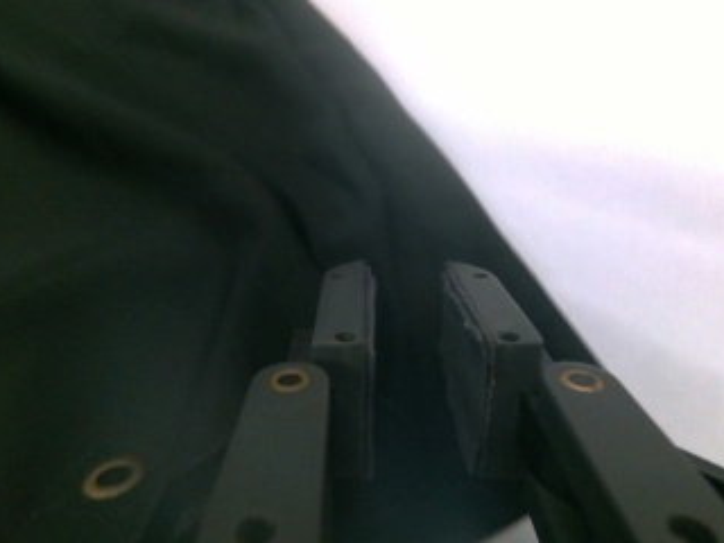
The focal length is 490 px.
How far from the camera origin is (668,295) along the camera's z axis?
12.3 cm

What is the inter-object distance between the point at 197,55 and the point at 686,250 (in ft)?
0.508

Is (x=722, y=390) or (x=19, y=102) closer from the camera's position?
(x=722, y=390)

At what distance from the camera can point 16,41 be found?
166 mm

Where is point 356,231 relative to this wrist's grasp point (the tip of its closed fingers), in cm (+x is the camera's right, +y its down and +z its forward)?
(-1.0, -1.7, 1.4)

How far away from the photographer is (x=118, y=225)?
0.144 meters

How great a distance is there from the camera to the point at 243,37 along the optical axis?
0.157 metres

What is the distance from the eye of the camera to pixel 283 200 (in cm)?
13.4

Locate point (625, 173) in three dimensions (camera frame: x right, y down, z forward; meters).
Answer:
(0.077, -0.029, 0.143)

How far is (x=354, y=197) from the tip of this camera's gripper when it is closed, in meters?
0.032

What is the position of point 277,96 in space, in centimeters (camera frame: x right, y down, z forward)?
(-2.5, -5.2, 14.5)

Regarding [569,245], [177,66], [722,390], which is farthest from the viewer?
[177,66]

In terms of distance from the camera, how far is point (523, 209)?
140 millimetres

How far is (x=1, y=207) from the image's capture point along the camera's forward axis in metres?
0.153

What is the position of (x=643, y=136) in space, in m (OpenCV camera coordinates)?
(0.085, -0.041, 0.148)

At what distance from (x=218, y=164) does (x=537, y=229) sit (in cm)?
9.1

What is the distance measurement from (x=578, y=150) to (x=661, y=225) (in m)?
0.033

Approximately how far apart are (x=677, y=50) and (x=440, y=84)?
78 mm

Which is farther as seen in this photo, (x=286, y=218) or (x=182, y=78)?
(x=182, y=78)

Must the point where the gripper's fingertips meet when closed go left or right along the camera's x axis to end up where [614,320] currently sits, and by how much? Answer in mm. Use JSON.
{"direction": "right", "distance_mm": 55}

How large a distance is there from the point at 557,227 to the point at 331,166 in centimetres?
6.5

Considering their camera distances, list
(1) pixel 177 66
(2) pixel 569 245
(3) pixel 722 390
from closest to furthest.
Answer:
(3) pixel 722 390 → (2) pixel 569 245 → (1) pixel 177 66

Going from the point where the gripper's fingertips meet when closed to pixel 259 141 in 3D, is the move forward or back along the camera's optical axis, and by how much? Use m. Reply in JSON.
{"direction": "forward", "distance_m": 0.030}

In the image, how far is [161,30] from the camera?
162 millimetres

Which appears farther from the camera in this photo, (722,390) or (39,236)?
(39,236)

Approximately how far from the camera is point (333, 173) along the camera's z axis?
0.434 feet

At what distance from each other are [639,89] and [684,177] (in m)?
0.036
